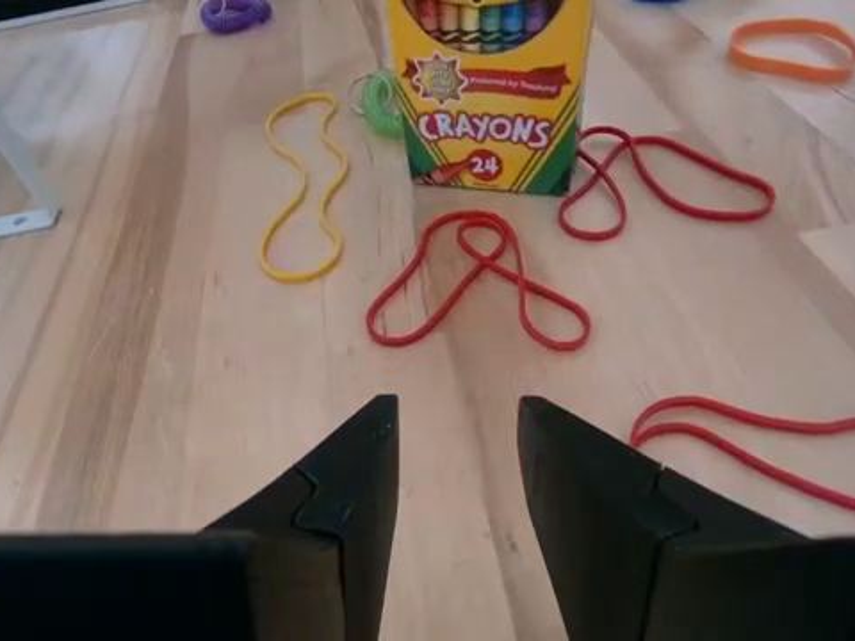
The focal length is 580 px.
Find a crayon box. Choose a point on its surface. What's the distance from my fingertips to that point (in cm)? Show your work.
Where the fingertips would meet: pixel (462, 426), depth ≈ 11.0 cm
Crayon box: pixel (488, 54), depth ≈ 21.1 cm
Forward = object depth - fingertip depth = 21.1 - 11.0 = 10.1 cm
Right of the fingertips ≈ 1.9 cm
Down from the fingertips ≈ -11.9 cm
Total distance = √(forward² + right² + down²) = √(10.1² + 1.9² + (-11.9)²) = 15.7 cm
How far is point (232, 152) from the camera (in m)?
0.308
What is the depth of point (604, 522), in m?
0.070
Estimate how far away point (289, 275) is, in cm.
23.6
